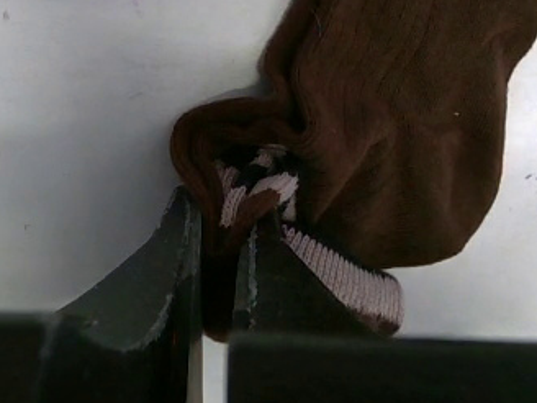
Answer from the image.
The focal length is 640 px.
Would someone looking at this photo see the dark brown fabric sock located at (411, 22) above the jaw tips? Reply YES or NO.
YES

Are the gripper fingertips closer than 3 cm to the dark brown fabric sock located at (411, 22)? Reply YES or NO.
NO

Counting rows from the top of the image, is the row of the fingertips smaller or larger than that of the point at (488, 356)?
smaller

